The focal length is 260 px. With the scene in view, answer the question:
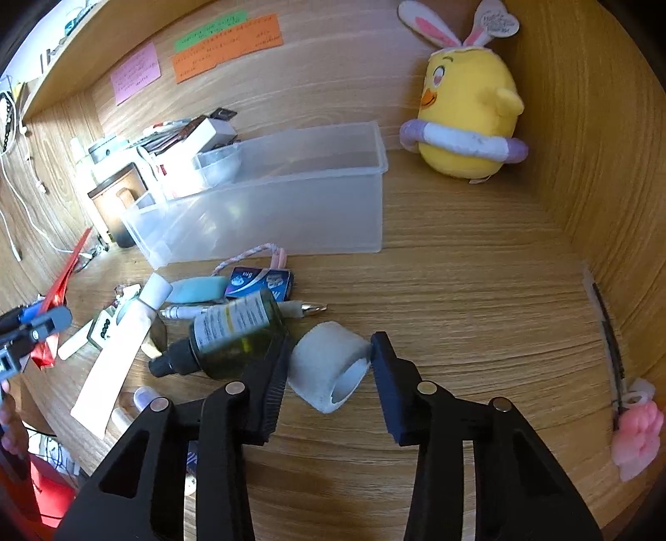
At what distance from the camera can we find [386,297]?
170 millimetres

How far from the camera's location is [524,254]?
17.2 cm

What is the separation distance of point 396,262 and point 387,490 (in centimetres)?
15.5

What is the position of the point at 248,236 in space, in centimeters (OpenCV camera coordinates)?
(-6.7, -3.4, 20.8)

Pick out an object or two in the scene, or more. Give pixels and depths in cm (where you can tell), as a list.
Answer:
- pen [293,309]: 16.6 cm
- white tube [125,346]: 13.7 cm
- yellow plush chick [466,121]: 19.6 cm
- small blue box [260,283]
- dark green bottle [233,333]: 12.0 cm
- desk [458,300]: 15.7 cm

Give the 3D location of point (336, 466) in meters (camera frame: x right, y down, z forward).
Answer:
(0.004, 0.092, 0.099)

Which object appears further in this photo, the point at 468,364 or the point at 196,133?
the point at 196,133

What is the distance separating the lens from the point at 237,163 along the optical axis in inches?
12.34

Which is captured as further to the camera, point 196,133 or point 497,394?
point 196,133

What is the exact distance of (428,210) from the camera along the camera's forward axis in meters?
0.237

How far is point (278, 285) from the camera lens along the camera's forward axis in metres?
0.179

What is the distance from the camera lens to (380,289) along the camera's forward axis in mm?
177

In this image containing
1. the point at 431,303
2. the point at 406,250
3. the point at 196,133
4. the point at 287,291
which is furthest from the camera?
the point at 196,133

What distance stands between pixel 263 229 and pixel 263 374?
14.2cm

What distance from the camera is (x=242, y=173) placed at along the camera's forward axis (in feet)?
1.067

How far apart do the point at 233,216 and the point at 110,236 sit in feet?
1.178

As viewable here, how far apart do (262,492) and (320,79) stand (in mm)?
466

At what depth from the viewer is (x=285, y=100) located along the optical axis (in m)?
0.339
